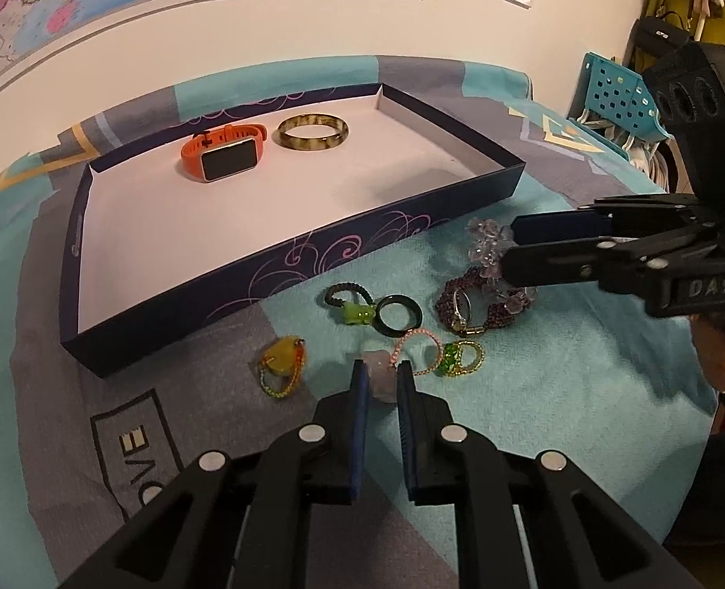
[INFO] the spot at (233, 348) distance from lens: 5.3 inches
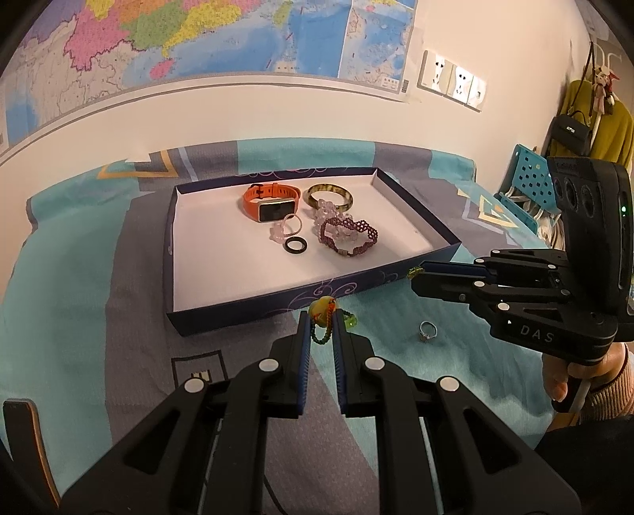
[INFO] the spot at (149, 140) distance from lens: 10.7 inches
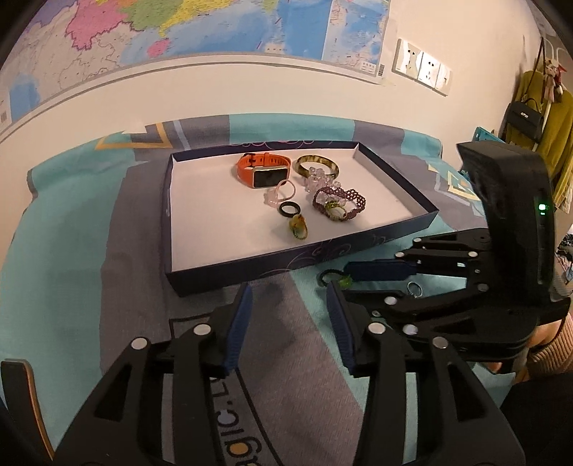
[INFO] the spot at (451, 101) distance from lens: 17.7 inches
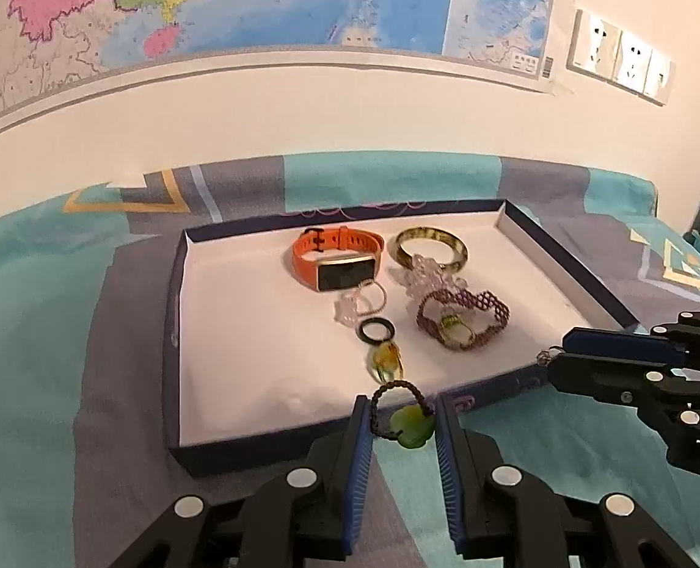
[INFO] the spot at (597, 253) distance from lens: 13.1 inches
